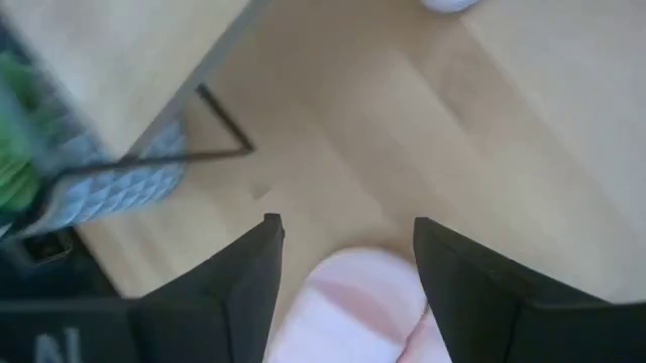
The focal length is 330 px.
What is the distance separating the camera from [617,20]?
0.217 m

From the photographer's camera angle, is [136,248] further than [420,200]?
Yes

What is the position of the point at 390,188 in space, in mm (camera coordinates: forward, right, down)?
(284, 58, 6)

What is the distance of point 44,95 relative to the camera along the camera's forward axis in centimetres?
20.7

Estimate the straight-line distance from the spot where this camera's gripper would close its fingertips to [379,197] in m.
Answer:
0.184

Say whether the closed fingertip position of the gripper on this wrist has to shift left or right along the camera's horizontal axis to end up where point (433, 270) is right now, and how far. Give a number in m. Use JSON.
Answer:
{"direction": "right", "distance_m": 0.021}

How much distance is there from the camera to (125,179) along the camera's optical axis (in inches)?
11.18

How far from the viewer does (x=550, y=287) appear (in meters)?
0.063

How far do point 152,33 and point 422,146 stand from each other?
0.670ft

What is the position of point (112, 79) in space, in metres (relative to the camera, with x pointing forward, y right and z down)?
(0.177, -0.115, -0.056)

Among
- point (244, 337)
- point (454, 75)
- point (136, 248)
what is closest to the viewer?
point (244, 337)

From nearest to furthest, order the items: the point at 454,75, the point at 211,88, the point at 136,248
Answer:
the point at 454,75
the point at 211,88
the point at 136,248

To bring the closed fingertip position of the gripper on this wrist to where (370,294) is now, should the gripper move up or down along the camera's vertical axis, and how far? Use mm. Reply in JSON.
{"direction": "down", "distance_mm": 77}

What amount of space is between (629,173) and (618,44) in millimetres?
89

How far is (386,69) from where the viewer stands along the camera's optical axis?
0.270 m

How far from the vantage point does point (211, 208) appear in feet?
1.151

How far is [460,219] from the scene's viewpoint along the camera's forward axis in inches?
10.58

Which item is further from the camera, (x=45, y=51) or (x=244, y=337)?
(x=45, y=51)

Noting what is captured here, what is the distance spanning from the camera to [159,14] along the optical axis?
0.160 m

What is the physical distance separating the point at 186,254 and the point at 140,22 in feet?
0.896

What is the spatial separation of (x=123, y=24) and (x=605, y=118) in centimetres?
31.1

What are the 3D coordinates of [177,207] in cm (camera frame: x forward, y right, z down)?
(36.6, -16.4, 2.9)

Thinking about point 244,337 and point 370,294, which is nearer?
point 244,337

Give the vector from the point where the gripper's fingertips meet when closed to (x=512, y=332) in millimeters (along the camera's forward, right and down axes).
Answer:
(-48, 25, 10)

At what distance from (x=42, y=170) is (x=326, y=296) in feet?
0.728

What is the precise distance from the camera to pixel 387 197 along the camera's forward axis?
0.939ft

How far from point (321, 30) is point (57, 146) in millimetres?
217
